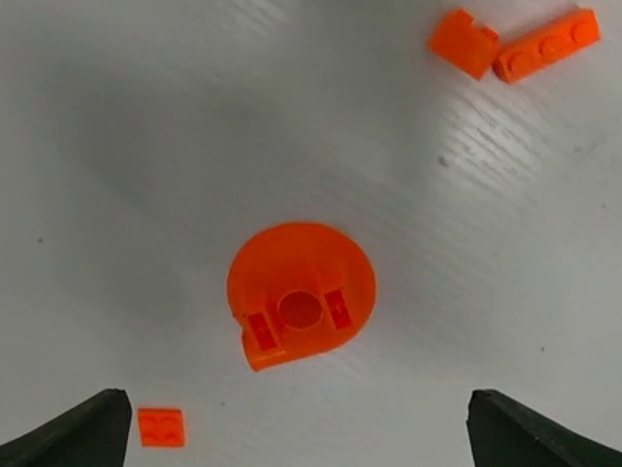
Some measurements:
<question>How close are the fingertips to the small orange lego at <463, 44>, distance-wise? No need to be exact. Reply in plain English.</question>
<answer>Distance is 101 mm.</answer>
